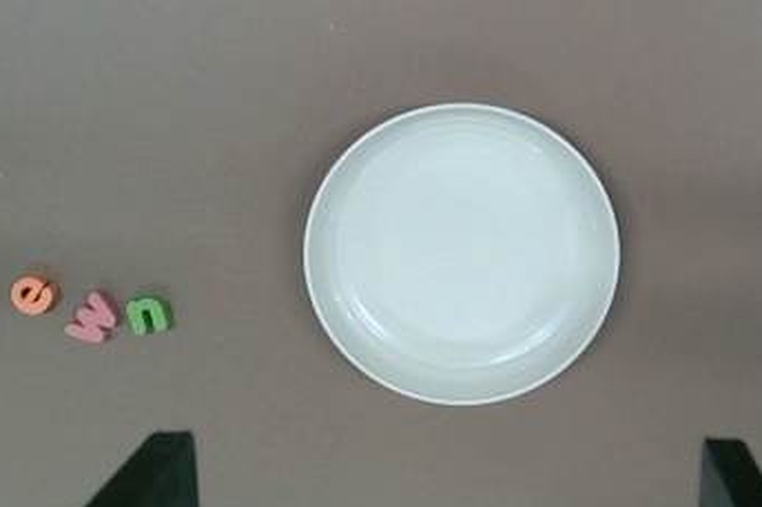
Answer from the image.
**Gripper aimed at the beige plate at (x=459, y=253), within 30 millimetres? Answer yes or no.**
No

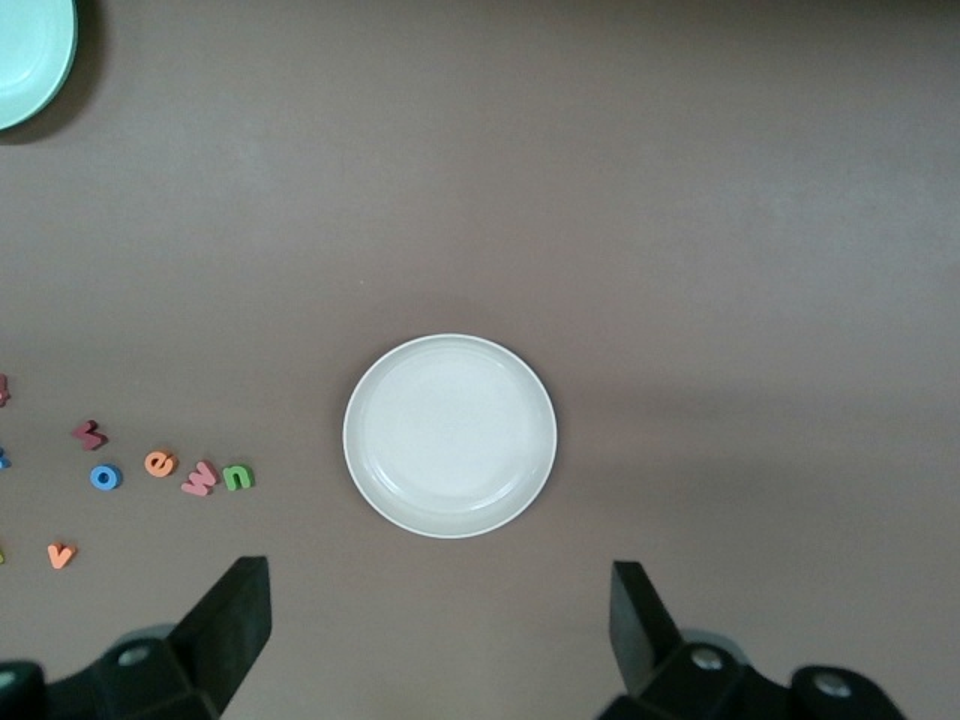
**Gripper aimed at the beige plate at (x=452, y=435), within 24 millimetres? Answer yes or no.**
No

